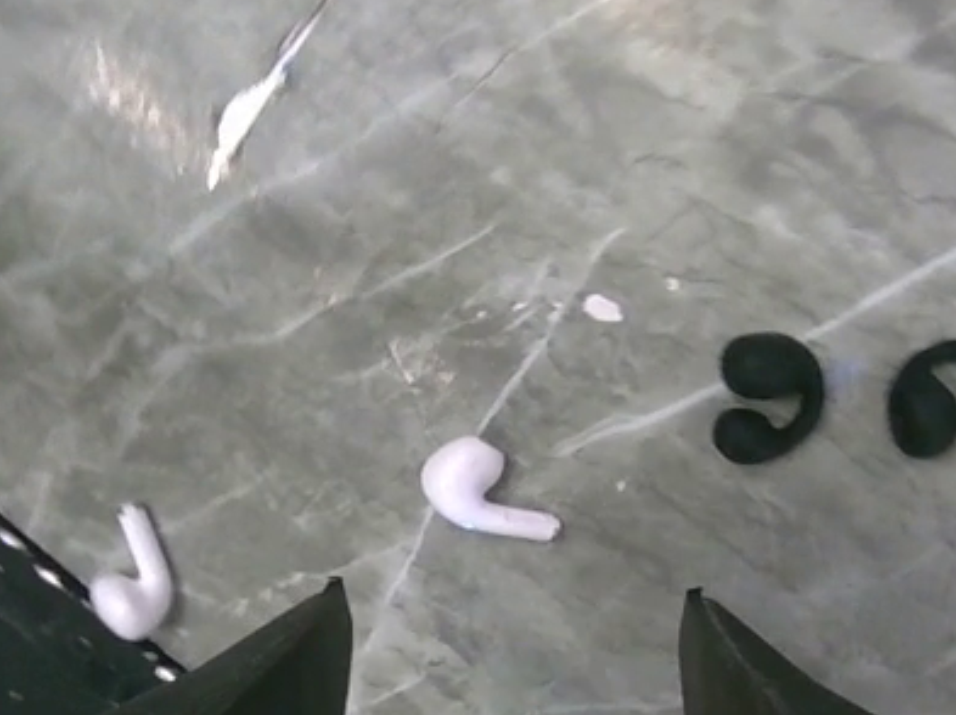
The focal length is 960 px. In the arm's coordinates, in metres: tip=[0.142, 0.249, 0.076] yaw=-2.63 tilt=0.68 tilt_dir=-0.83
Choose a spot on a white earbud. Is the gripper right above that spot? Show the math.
White earbud: pixel (465, 468)
Where the gripper would land: (579, 520)
Gap right in the picture ≈ -0.023 m
Gap up in the picture ≈ 0.013 m
Picture right, in the arm's axes = (cos(yaw), sin(yaw)) = (cos(-2.63), sin(-2.63)) = (-0.872, -0.490)
Picture up, in the arm's axes = (-sin(yaw), cos(yaw)) = (0.490, -0.872)
Move = gap right · picture right + gap up · picture up = -0.023 · (-0.872, -0.490) + 0.013 · (0.490, -0.872) = (0.026, 0.000) m
New position = tip + move = (0.142, 0.249) + (0.026, 0.000) = (0.168, 0.249) m
Distance to move = √(0.026² + 0.000²) = 0.026 m
Lined up (within 0.02 m)? 0.026 ≥ 0.02, so no
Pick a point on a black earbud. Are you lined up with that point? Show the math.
Black earbud: pixel (925, 409)
Where the gripper would land: (579, 520)
Gap right in the picture ≈ 0.069 m
Gap up in the picture ≈ 0.027 m
Picture right, in the arm's axes = (cos(yaw), sin(yaw)) = (cos(-2.63), sin(-2.63)) = (-0.872, -0.490)
Picture up, in the arm's axes = (-sin(yaw), cos(yaw)) = (0.490, -0.872)
Move = gap right · picture right + gap up · picture up = 0.069 · (-0.872, -0.490) + 0.027 · (0.490, -0.872) = (-0.047, -0.057) m
New position = tip + move = (0.142, 0.249) + (-0.047, -0.057) = (0.095, 0.192) m
Distance to move = √((-0.047)² + (-0.057)²) = 0.074 m
Lined up (within 0.02 m)? 0.074 ≥ 0.02, so no
